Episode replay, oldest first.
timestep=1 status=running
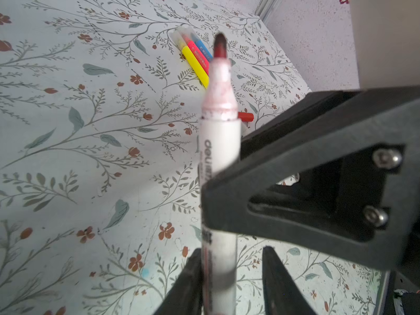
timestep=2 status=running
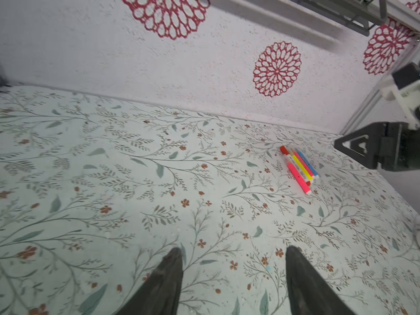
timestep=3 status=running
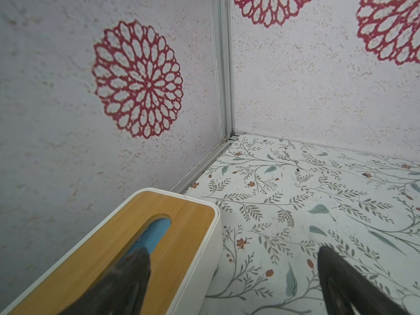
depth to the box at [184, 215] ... 199 millimeters
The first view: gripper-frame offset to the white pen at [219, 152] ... Left by 5 millimeters / up by 60 millimeters / back by 5 millimeters
